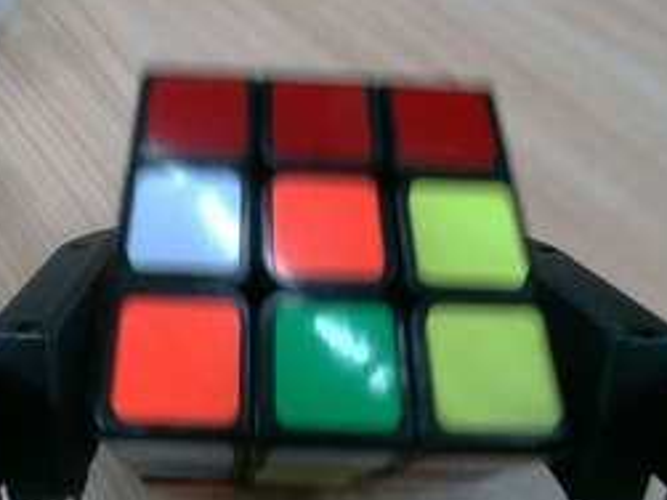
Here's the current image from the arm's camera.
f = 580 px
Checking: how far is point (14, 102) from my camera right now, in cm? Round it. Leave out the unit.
15
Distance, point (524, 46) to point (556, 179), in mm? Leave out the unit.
48
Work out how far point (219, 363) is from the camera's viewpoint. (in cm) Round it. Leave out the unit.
6
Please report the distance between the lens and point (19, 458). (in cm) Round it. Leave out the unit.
6
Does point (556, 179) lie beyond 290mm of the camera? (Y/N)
N.
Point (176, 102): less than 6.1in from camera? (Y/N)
Y.
